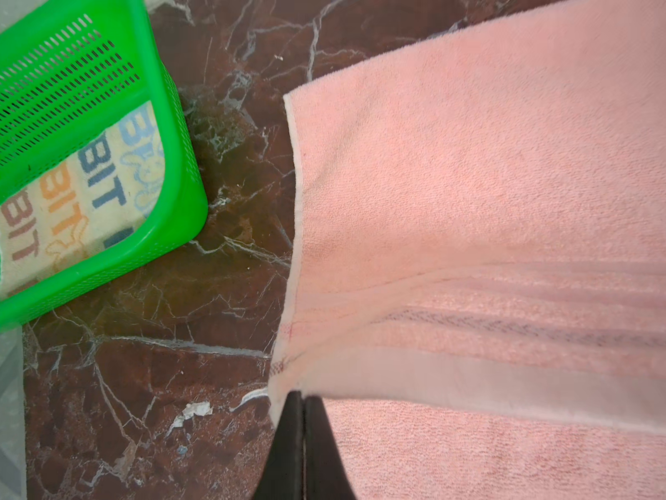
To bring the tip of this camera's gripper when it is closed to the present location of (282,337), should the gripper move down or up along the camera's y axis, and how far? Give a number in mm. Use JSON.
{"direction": "down", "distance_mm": 25}

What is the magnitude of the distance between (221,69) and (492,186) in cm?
30.8

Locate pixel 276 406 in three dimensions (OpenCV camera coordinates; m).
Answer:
(-0.052, 0.131, 0.249)

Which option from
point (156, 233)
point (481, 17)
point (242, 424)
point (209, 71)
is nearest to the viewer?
point (156, 233)

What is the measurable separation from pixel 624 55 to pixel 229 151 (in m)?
0.343

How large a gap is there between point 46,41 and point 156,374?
1.097 feet

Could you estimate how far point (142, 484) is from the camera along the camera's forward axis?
0.842 ft

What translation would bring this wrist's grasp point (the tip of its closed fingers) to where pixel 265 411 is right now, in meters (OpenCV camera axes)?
(-0.052, 0.087, 0.156)

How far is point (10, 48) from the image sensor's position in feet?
0.819

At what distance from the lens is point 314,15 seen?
308 mm

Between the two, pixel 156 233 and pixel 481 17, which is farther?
pixel 481 17

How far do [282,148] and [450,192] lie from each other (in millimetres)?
165

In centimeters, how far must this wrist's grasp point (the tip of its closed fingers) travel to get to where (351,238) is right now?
17.2

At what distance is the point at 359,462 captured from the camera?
0.226 meters

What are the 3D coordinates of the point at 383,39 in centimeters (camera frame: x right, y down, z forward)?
(5.0, -19.8, 28.8)

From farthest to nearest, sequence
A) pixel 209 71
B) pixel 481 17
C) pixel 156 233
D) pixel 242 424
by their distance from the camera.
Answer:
pixel 209 71 > pixel 481 17 > pixel 242 424 > pixel 156 233

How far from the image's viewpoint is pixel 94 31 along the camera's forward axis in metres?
0.263

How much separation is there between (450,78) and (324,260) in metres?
0.186

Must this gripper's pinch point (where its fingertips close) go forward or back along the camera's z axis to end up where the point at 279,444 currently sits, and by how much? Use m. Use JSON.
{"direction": "back", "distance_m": 0.025}

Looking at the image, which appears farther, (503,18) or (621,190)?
(503,18)

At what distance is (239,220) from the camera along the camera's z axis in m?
0.284

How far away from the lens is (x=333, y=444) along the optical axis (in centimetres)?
7.0

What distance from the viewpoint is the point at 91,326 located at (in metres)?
0.292

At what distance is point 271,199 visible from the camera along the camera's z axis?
281mm

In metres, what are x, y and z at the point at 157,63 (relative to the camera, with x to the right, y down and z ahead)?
(-0.139, -0.138, 0.208)

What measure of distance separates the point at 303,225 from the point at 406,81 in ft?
0.507
